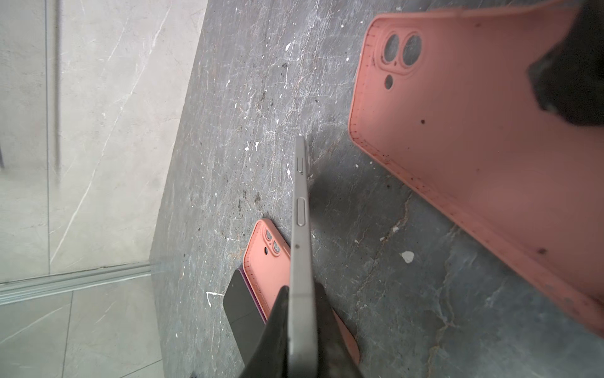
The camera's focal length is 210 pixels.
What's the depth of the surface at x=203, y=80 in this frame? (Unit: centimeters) 42.7cm from the camera.
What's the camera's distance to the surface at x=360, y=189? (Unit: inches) I'd say 6.4in.
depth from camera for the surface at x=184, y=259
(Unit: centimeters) About 44.6cm from the camera.
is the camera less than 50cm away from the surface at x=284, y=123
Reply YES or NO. YES
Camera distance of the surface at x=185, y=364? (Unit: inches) I'd say 16.0in.
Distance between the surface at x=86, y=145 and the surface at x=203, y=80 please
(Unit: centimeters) Straight line: 32.0cm.
